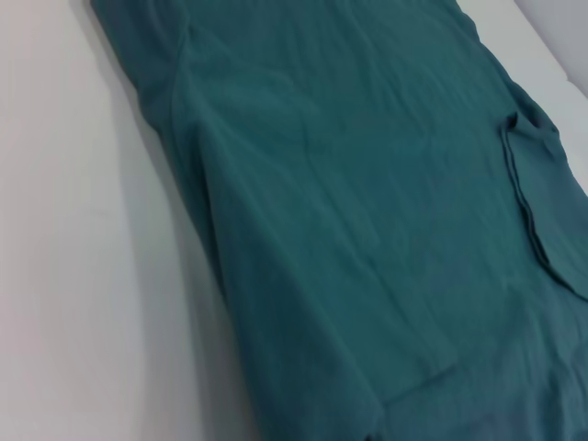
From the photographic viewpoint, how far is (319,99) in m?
0.34

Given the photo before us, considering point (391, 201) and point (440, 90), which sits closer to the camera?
point (391, 201)

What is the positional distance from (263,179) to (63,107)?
0.295 feet

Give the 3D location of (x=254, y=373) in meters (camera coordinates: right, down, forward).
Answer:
(-0.012, 0.054, 0.204)

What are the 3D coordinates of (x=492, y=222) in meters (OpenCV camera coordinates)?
(0.147, -0.001, 0.404)

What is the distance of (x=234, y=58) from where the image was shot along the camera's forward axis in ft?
1.00

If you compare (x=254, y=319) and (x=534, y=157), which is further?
(x=534, y=157)

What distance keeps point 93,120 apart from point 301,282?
0.11m

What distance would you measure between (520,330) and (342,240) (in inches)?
5.53

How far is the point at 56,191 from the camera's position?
20.4cm

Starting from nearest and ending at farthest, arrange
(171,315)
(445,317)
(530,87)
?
(171,315)
(445,317)
(530,87)

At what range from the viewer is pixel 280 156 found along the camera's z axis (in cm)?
28.6

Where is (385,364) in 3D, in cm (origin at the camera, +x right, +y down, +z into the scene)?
(4.3, 6.2, 25.0)

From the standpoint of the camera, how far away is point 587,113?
31.11 inches

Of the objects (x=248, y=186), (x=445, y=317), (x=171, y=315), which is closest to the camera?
(x=171, y=315)

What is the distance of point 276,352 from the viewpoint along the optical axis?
20.6 centimetres

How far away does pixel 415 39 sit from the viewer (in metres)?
0.52

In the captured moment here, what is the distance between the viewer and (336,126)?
34.1 cm

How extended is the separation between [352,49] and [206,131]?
220mm

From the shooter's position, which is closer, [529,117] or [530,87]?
[529,117]

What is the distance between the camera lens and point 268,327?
0.686 ft

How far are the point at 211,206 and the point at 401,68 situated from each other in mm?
284

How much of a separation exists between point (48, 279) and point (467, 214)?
0.937 feet
